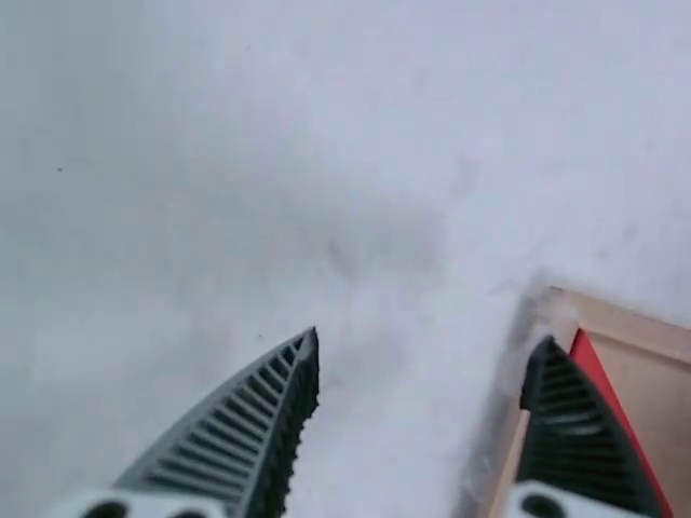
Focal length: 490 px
Give me the direct distance from the spot at pixel (327, 241) to the spot at pixel (667, 174).
A: 44.1 cm
B: 5.5 cm
C: 11.1 cm
D: 22.1 cm

C

how far is it the spot at pixel (514, 412) to the spot at pixel (555, 46)
A: 72.6 cm
B: 21.0 cm
C: 11.3 cm
D: 39.1 cm

C

What's the depth to the spot at pixel (667, 174)?
A: 33.6 cm
B: 15.6 cm
C: 72.2 cm

B

If you stretched a string from the spot at pixel (45, 85) straight to the spot at pixel (184, 308), how long would it be?
A: 7.5 cm
B: 3.9 cm
C: 2.0 cm
D: 14.5 cm

A

Guess how far the spot at pixel (681, 459) is from the lens.
A: 29.5 cm
B: 15.7 cm
C: 55.5 cm

B

Quick one: depth of the spot at pixel (45, 85)?
A: 23.2 cm
B: 14.1 cm

B

how far away is the spot at pixel (555, 46) from the camera in this shot
A: 8.0 cm
B: 54.7 cm
C: 15.2 cm
D: 28.8 cm

C

